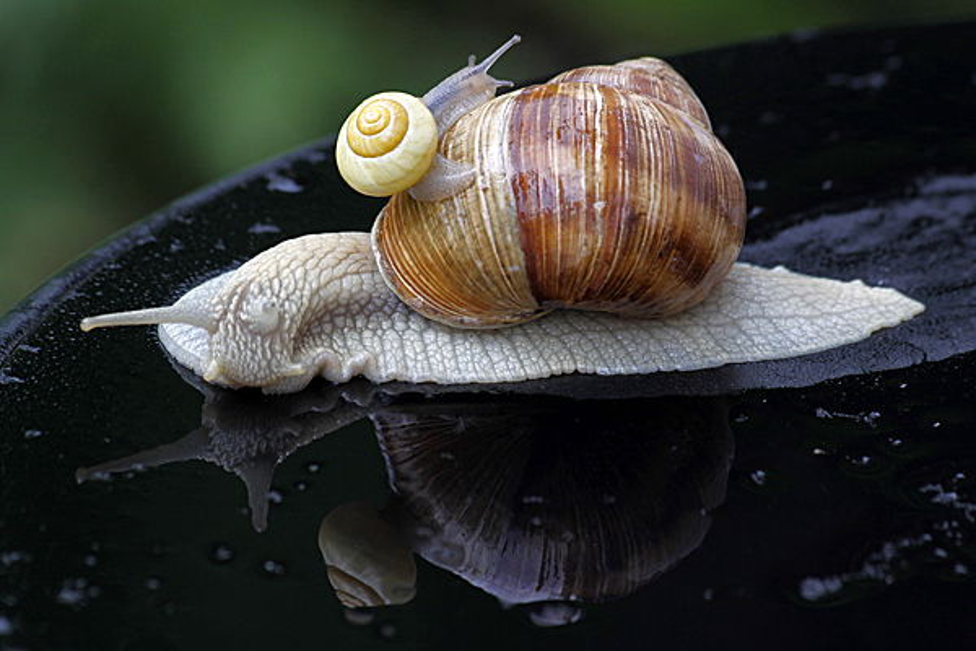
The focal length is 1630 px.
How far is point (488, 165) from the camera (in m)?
0.177
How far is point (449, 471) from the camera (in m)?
0.164
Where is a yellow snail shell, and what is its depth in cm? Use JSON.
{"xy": [386, 144], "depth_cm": 17.5}
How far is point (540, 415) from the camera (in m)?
0.174
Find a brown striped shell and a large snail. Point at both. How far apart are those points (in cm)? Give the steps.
Brown striped shell: pixel (571, 205), depth ≈ 17.6 cm
Large snail: pixel (518, 251), depth ≈ 17.8 cm
Gap across the image ≈ 0.8 cm
Depth gap = 17.8 - 17.6 = 0.2 cm
Straight-line distance = sqrt(gap across the image^2 + depth gap^2) = sqrt(0.8^2 + 0.2^2) = 0.8 cm
